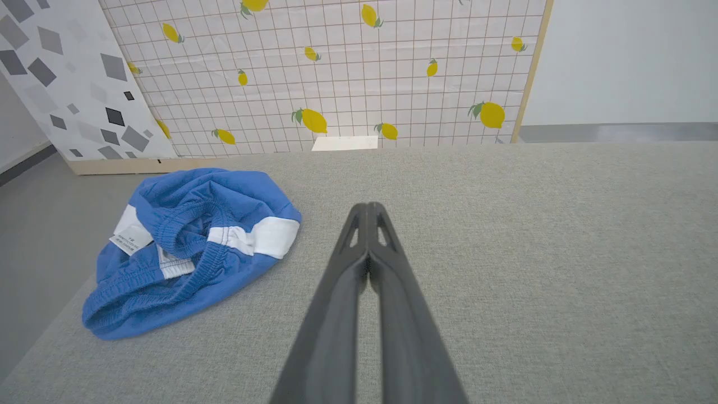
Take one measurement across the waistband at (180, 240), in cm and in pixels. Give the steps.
Real size: about 18.8 cm
Opposite edges: (96, 281), (283, 192)
Size in pixels = sqrt((283 - 96)^2 + (281 - 192)^2) = 207 px
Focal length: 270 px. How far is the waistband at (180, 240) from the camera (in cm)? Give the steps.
Depth = focal length * real size / size in pixels = 270 * 18.8 / 207 = 24.5 cm
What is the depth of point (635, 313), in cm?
19.6
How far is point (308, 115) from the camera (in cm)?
92.7
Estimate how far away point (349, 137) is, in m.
0.96
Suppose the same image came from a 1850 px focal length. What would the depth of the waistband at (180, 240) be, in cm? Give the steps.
Depth = focal length * real size / size in pixels = 1850 * 18.8 / 207 = 168.0 cm
